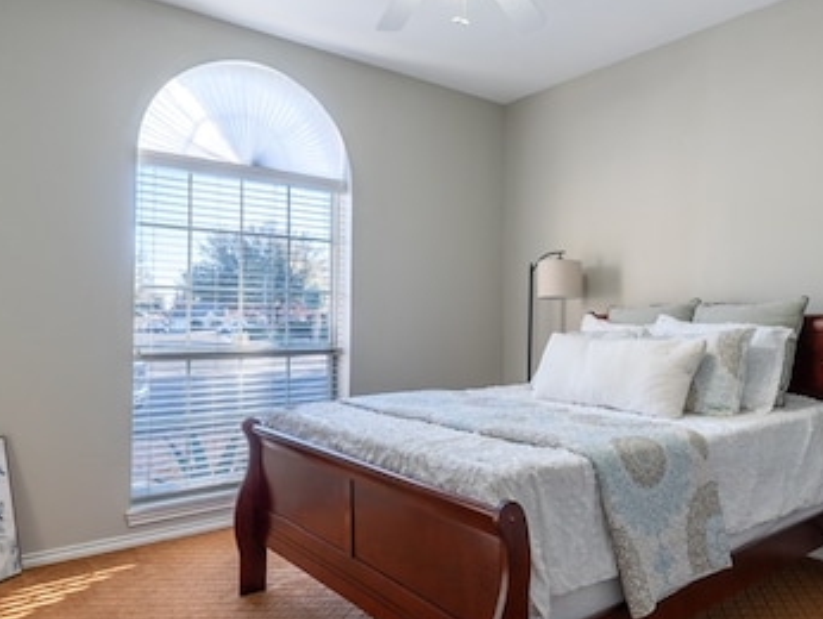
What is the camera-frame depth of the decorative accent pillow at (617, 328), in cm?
354.8
